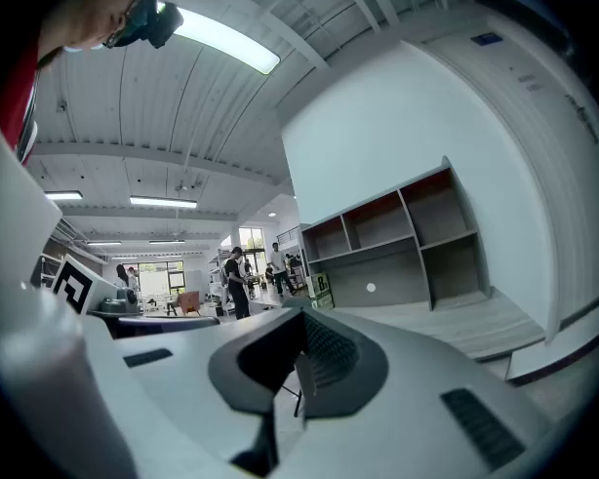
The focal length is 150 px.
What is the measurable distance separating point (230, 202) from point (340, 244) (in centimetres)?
332.6

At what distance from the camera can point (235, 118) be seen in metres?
1.428

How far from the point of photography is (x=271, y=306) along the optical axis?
3.117 m

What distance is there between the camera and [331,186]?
92.5cm

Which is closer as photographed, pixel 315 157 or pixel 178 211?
pixel 315 157

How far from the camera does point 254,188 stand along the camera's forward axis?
121.43 inches

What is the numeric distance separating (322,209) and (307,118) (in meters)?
0.840

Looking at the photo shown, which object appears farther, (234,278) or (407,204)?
(234,278)

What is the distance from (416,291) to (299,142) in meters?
1.333

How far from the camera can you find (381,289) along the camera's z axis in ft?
2.317

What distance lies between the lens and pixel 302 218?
3.622ft

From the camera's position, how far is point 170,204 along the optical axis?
2045 millimetres

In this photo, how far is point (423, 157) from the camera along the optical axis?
53.8 centimetres

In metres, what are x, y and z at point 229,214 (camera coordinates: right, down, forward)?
(-2.013, -0.731, 4.011)

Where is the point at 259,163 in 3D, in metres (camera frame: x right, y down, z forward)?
(-0.684, -1.313, 2.343)

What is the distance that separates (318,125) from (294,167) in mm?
391

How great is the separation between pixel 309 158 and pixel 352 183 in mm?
438

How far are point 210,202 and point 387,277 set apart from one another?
3684mm

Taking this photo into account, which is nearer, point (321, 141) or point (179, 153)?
point (321, 141)

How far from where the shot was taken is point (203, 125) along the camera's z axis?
136.3cm

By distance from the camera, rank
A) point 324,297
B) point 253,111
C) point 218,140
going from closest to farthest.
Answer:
point 324,297, point 253,111, point 218,140

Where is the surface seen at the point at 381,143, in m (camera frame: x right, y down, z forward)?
(0.460, -0.536, 0.678)

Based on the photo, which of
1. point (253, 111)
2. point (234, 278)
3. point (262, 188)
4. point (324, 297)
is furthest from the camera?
point (262, 188)
